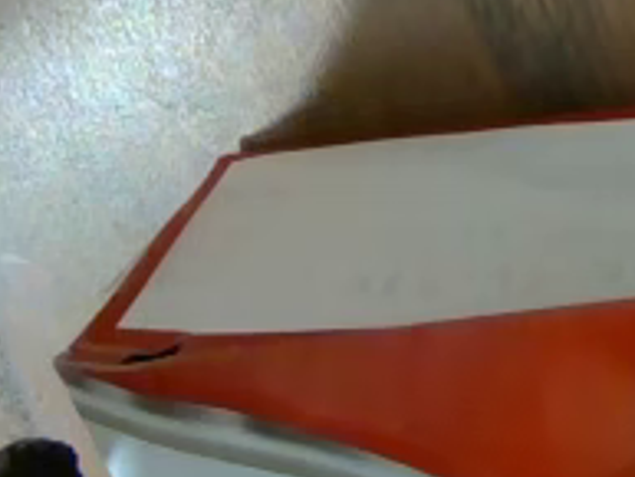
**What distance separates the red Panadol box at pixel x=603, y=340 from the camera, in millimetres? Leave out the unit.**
66

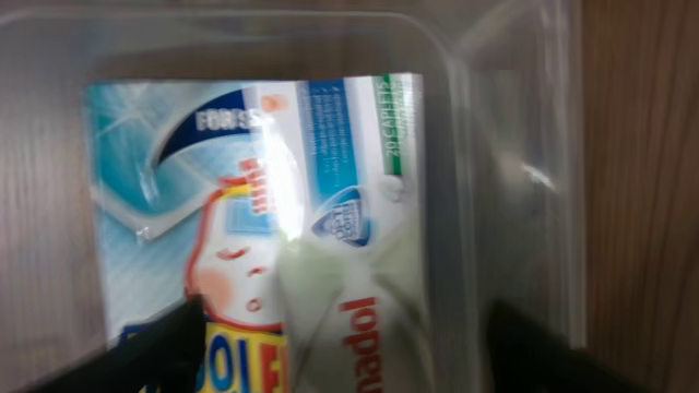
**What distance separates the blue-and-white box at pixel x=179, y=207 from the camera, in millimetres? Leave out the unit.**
123

